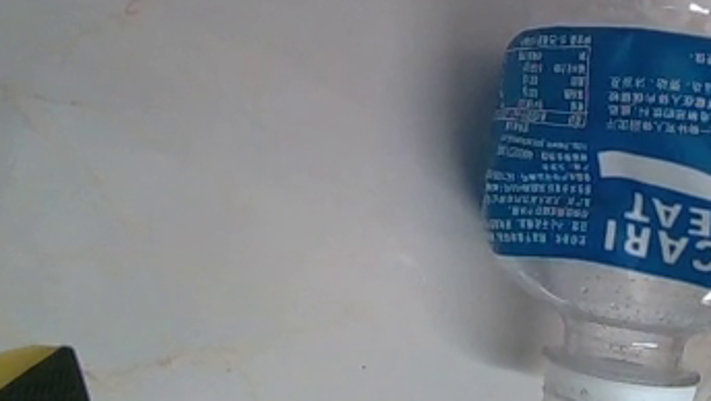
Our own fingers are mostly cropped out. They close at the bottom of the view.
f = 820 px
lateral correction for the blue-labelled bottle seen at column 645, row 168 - right
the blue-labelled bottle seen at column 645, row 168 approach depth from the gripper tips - 6.0 cm
